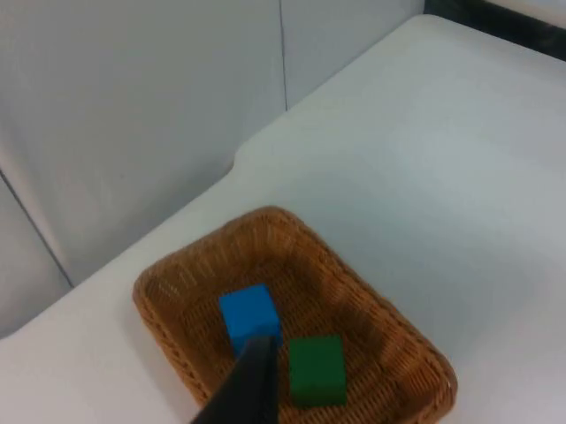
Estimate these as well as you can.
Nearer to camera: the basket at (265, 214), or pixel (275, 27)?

basket at (265, 214)

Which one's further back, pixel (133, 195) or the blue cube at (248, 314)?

pixel (133, 195)

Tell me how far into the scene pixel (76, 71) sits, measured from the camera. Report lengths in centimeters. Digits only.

53.3

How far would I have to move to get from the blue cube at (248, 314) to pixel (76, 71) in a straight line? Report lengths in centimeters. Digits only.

29.1

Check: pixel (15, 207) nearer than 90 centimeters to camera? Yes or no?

yes

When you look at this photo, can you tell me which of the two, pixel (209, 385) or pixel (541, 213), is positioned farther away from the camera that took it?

pixel (541, 213)

